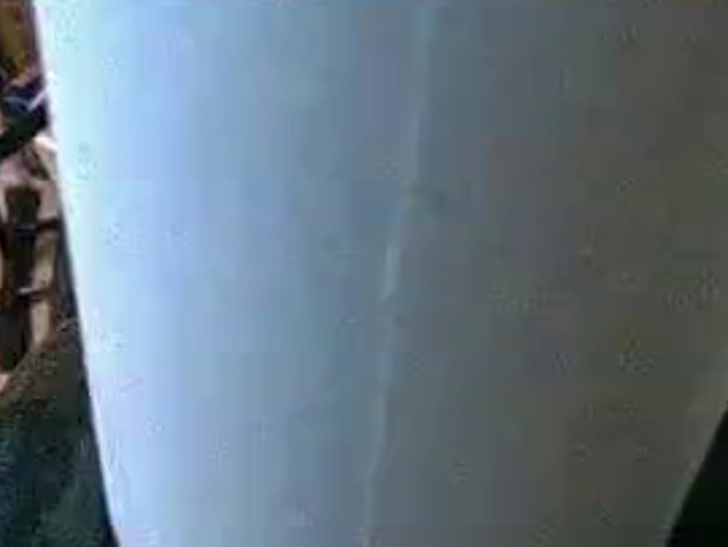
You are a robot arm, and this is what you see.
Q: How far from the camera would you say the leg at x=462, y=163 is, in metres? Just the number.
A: 0.047
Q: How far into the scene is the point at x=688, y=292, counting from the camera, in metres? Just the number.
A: 0.055
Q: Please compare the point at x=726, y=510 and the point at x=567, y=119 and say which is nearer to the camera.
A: point at x=567, y=119
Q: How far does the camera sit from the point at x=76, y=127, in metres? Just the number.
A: 0.054
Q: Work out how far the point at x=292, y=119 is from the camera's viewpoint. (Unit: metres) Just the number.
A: 0.047
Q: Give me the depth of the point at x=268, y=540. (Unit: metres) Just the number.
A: 0.061
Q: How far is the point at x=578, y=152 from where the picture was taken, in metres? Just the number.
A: 0.047
